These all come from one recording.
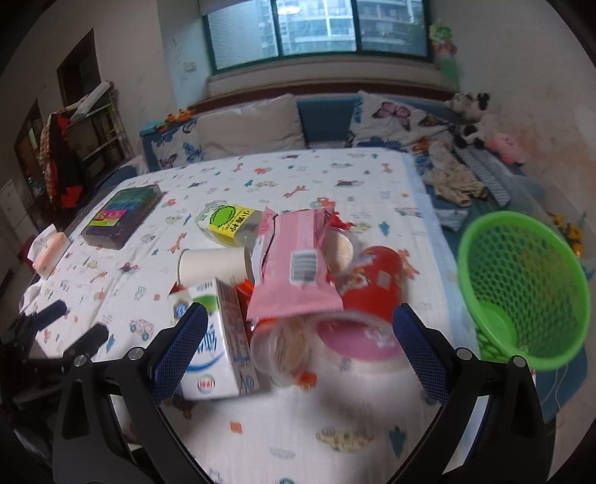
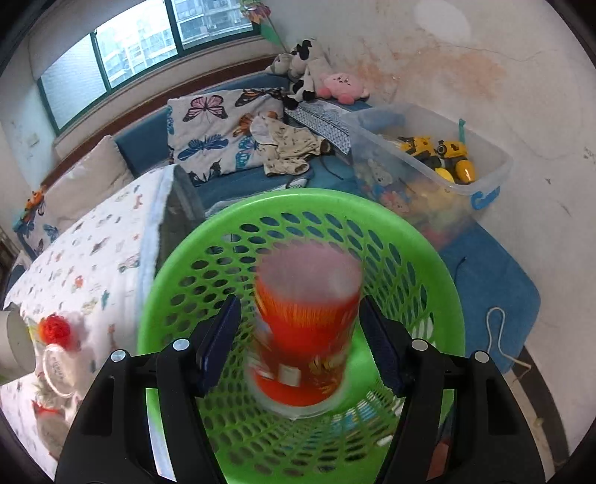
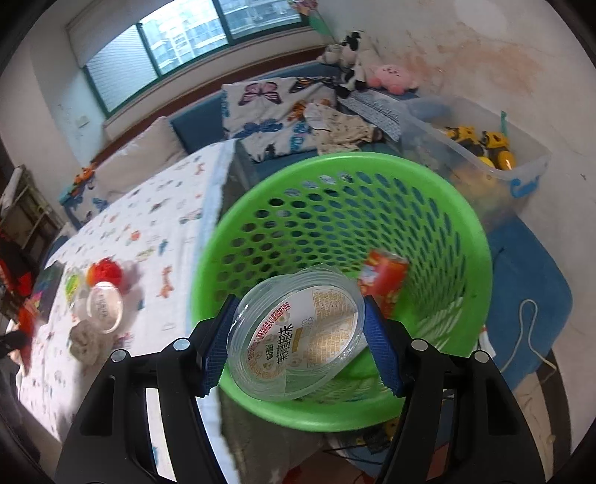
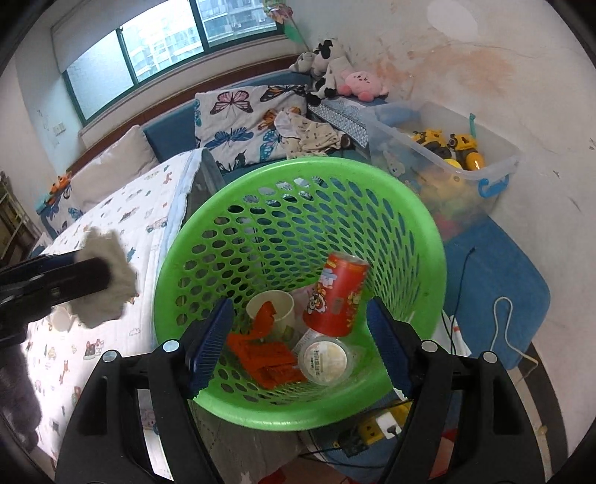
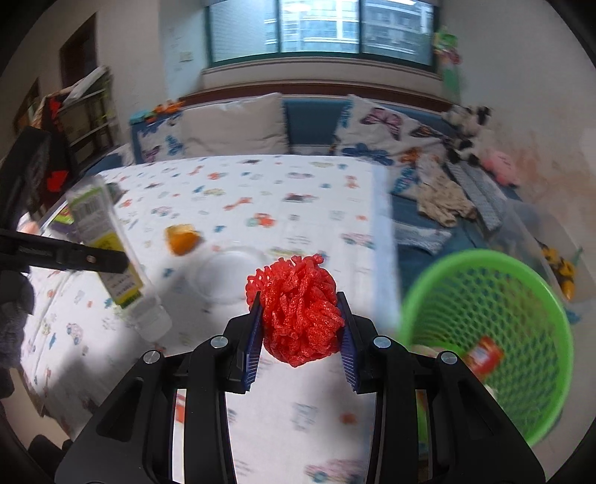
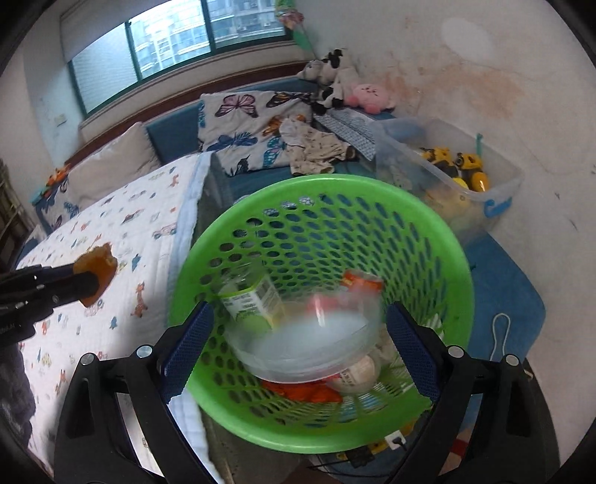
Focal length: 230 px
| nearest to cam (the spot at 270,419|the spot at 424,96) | spot at 270,419 |
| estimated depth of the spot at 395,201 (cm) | 21.9 |
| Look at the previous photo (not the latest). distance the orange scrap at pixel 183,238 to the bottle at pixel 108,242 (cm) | 16.0 |
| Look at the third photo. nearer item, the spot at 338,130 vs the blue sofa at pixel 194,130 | spot at 338,130 |
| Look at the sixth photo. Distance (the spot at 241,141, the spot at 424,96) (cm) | 83.3 |
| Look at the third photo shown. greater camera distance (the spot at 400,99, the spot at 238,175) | spot at 400,99 |
